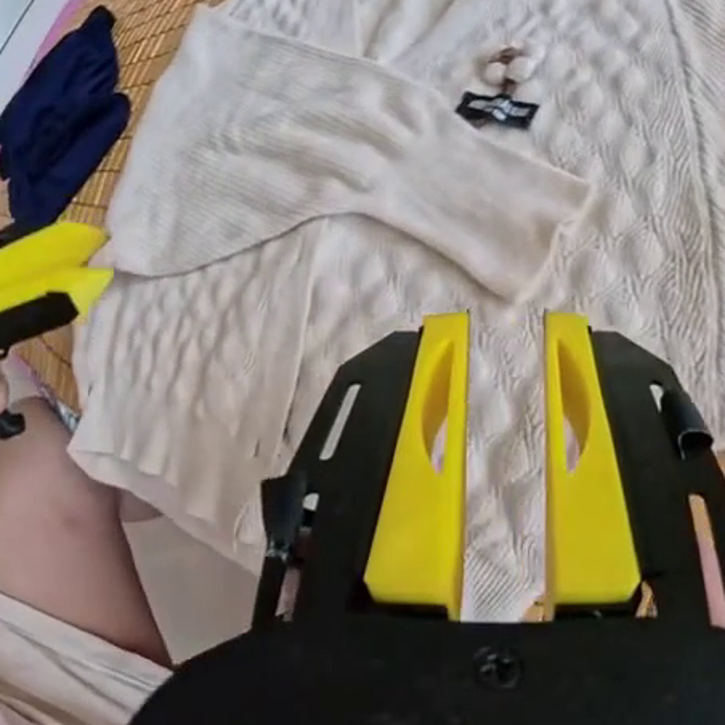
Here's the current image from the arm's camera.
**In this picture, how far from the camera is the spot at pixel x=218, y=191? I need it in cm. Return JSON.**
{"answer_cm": 32.1}

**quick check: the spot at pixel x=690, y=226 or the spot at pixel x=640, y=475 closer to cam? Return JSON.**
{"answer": "spot at pixel x=640, y=475"}

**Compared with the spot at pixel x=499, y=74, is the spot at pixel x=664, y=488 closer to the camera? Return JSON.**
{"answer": true}

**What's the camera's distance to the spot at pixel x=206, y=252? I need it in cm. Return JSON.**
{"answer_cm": 31.6}

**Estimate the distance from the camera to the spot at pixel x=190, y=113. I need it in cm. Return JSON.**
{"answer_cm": 36.4}

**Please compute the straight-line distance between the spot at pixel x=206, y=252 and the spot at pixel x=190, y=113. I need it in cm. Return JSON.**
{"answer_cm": 15.5}

